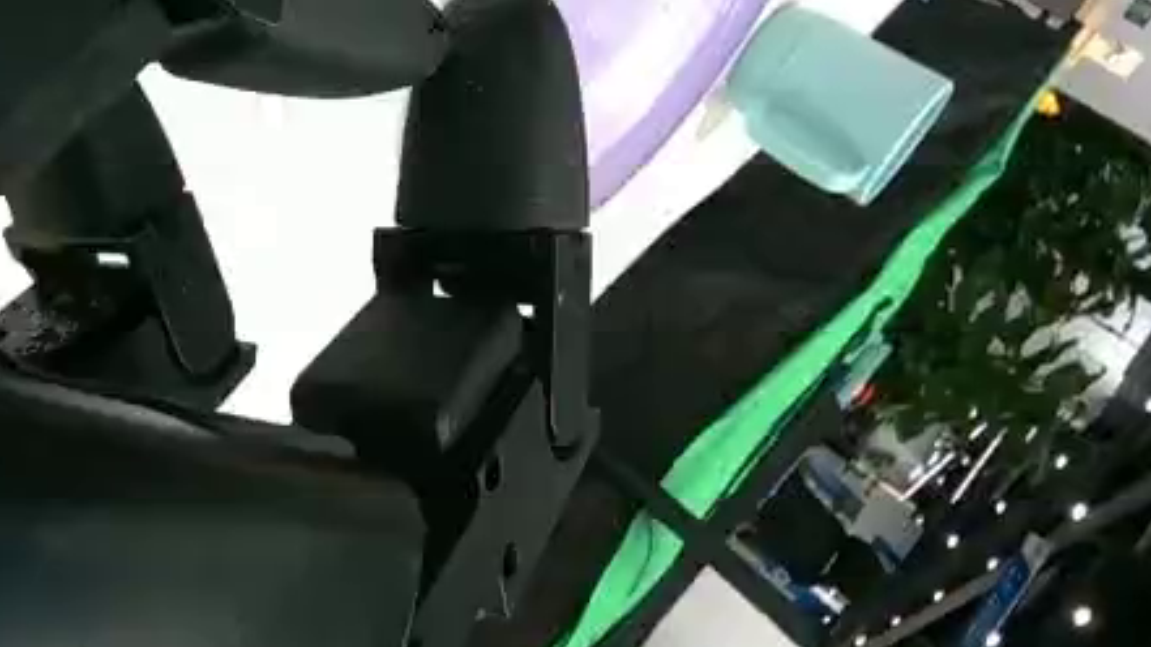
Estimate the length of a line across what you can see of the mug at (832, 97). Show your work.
Physical size ≈ 8.0 cm
Edges: (788, 171), (869, 37)
Size in the image = √((869 - 788)² + (171 - 37)²) = 157 px
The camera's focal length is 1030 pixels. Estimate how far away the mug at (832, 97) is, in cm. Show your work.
Depth = focal length × physical size / size in the image = 1030 × 8.0 / 157 = 52.5 cm
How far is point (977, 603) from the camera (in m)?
5.068
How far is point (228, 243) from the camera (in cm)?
29.1
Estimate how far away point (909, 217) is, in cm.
104.4
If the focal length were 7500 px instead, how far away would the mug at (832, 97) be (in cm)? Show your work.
Depth = focal length × physical size / size in the image = 7500 × 8.0 / 157 = 382.2 cm
